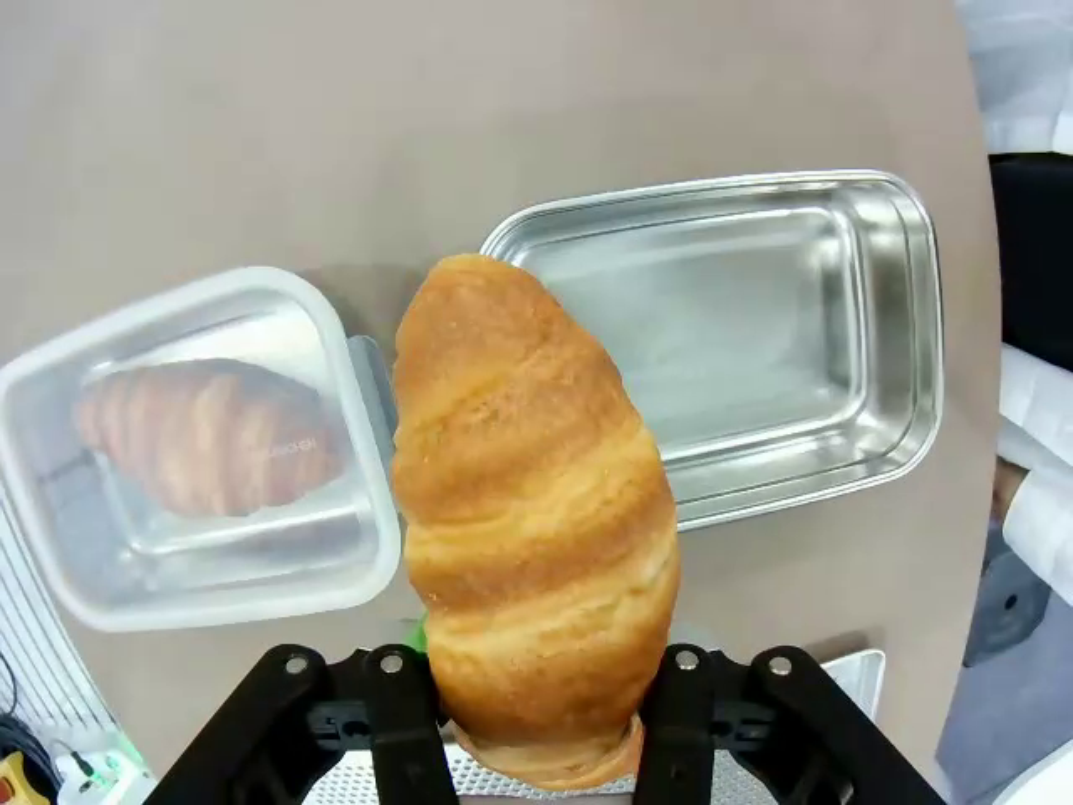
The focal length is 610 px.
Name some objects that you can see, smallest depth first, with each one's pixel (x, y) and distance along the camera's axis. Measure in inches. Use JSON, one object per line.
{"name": "croissant", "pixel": [542, 552], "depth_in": 3.6}
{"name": "croissant", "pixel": [210, 436], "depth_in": 9.2}
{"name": "clear plastic lidded container", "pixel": [208, 451], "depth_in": 9.2}
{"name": "rectangular metal tray", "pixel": [778, 337], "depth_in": 10.4}

